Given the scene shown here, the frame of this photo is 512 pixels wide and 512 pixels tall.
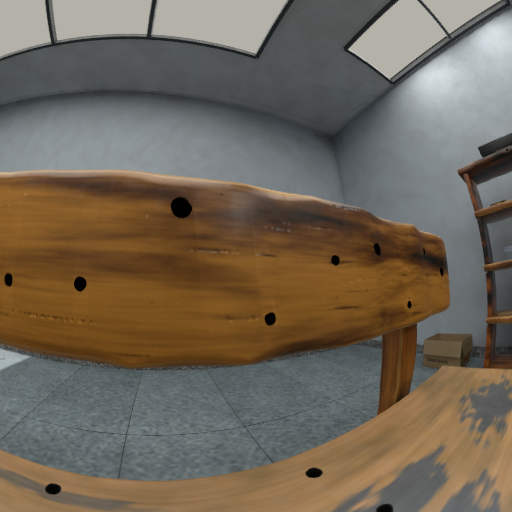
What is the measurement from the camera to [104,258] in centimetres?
22.9

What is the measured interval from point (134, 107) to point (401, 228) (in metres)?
2.984

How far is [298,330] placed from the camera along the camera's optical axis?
1.031 ft

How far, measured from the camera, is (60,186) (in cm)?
21.3

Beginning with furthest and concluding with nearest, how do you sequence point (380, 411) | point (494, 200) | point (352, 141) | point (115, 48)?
1. point (352, 141)
2. point (115, 48)
3. point (494, 200)
4. point (380, 411)

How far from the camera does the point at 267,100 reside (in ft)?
8.189

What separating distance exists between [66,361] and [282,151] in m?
3.433

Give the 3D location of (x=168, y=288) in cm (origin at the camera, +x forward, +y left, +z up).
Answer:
(25.4, 10.6, -3.9)

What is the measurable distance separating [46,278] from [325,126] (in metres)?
3.694

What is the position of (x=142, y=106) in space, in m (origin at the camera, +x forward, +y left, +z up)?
(2.072, 1.397, 1.840)

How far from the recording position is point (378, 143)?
7.650 feet

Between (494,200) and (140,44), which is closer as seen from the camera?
(494,200)

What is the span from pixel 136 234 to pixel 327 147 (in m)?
3.561

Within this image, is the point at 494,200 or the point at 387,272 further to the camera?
the point at 494,200

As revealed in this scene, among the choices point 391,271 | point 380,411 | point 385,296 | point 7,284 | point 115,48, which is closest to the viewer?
point 7,284

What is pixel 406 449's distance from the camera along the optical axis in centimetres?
22.6

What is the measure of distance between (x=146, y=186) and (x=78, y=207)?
0.100 meters

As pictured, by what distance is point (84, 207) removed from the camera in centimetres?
22.7

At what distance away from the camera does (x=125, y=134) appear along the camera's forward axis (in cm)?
195.2

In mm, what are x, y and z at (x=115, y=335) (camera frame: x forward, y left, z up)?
(218, 167, -95)

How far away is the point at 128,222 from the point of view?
247 millimetres

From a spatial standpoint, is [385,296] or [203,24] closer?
[385,296]

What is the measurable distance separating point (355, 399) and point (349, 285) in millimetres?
1226
